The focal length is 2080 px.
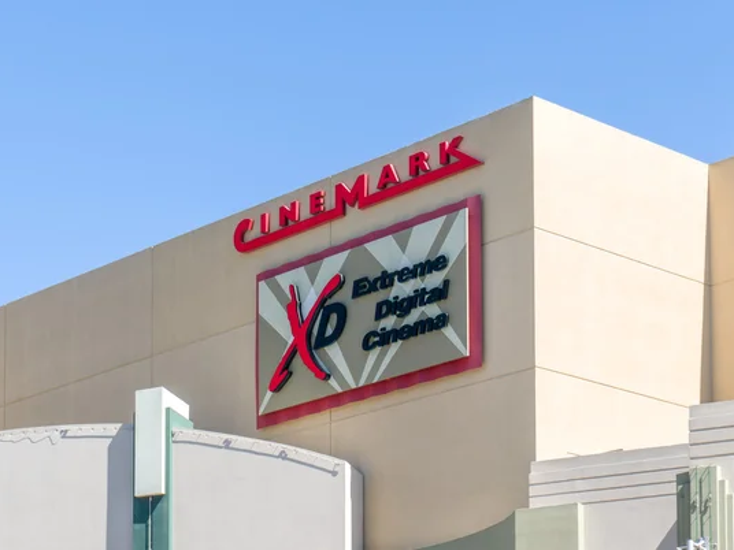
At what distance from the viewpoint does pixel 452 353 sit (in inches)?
1325

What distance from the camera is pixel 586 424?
32.9 meters

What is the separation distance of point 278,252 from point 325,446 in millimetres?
3819

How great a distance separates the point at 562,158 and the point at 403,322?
377 cm

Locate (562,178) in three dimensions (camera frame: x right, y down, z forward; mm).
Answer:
(3162, -1564, 33730)

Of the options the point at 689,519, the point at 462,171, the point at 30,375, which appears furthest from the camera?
the point at 30,375

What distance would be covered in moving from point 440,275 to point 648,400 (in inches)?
156

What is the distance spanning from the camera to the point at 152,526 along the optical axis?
3499cm

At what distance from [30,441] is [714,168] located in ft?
42.1

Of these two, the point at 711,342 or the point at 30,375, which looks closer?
the point at 711,342

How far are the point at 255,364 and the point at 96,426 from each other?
10.4 ft

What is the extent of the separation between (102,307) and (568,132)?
11.3 m

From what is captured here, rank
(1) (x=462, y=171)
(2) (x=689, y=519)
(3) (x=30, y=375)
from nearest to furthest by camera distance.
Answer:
(2) (x=689, y=519)
(1) (x=462, y=171)
(3) (x=30, y=375)

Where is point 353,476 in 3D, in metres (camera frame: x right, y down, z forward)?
(-0.21, 3.32, 34.28)

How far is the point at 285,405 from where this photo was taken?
1431 inches

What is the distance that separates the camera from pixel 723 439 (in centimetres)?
2905

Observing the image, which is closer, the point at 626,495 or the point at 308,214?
the point at 626,495

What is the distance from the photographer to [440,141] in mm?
34899

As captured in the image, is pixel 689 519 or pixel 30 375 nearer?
pixel 689 519

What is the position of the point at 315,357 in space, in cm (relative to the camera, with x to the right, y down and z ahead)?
(-88, 143, 3585)

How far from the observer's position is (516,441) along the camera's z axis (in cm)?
3239

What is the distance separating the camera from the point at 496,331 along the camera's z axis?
1307 inches

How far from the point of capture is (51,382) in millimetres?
41855
